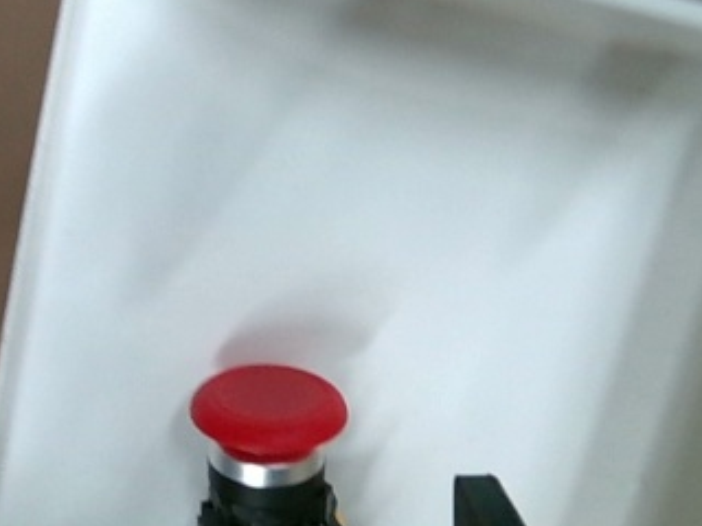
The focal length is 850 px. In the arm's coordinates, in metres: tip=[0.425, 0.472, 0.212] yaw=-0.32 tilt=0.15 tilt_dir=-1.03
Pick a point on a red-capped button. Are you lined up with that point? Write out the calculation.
Red-capped button: pixel (266, 413)
Spot straight below the gripper: (192, 396)
Gap right in the image ≈ 0.016 m
Gap up in the image ≈ -0.002 m
Image right, in the arm's axes = (cos(yaw), sin(yaw)) = (cos(-0.32), sin(-0.32)) = (0.949, -0.315)
Image up, in the arm's axes = (-sin(yaw), cos(yaw)) = (0.315, 0.949)
Move = gap right × image right + gap up × image up = 0.016 × (0.949, -0.315) + (-0.002) × (0.315, 0.949) = (0.015, -0.007) m
New position = tip + move = (0.425, 0.472) + (0.015, -0.007) = (0.440, 0.465) m
Distance to move = √(0.015² + (-0.007)²) = 0.017 m
Lined up (within 0.02 m)? 0.017 < 0.02, so yes
